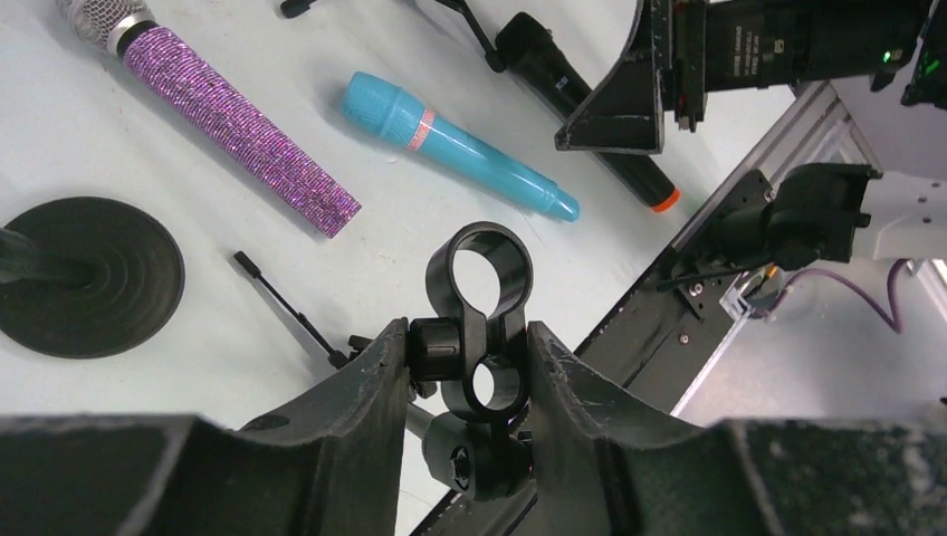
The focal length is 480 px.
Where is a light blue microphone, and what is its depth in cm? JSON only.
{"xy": [383, 108], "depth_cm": 37.7}
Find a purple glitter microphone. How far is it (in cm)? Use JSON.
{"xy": [113, 22], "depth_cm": 31.4}
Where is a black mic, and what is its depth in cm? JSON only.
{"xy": [534, 58], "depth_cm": 43.6}
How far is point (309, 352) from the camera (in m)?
0.377
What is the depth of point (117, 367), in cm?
32.9
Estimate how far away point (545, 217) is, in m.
0.469
